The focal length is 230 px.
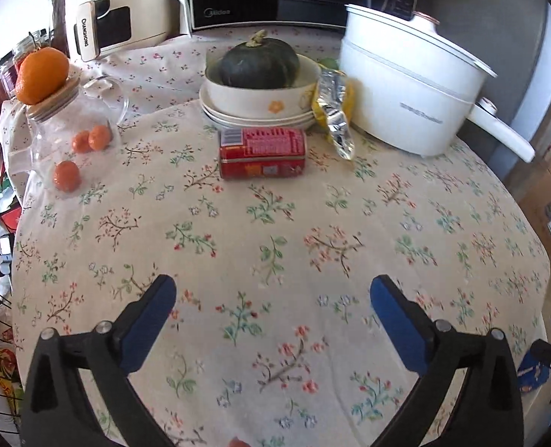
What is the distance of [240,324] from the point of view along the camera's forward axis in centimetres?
16.1

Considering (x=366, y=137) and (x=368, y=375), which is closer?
(x=368, y=375)

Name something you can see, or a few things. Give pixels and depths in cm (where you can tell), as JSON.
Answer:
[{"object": "glass jar", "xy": [70, 140]}, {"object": "microwave", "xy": [282, 1]}, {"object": "bowl", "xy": [248, 103], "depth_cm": 22.1}, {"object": "white electric pot", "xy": [411, 91], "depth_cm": 20.3}, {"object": "red drink can", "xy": [261, 152], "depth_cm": 20.7}]

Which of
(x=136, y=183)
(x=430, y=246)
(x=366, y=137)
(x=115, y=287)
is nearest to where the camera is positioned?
(x=115, y=287)

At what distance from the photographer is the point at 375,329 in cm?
16.1

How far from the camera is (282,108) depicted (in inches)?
8.99

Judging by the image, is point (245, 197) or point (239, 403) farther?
point (245, 197)

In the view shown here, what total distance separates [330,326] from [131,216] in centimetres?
21.1

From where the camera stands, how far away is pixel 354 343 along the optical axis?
0.155 meters

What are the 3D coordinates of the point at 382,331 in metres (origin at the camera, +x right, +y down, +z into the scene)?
(0.087, 0.088, 0.160)

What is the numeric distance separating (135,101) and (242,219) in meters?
0.330

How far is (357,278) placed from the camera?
0.608ft

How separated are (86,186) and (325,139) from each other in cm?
31.9

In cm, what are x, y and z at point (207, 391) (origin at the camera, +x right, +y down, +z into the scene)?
(-4.8, 12.2, 12.9)

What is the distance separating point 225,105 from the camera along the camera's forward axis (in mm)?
233

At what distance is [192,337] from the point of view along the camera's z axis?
0.151 meters

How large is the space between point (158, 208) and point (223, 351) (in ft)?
0.489

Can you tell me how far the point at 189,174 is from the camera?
0.785 ft
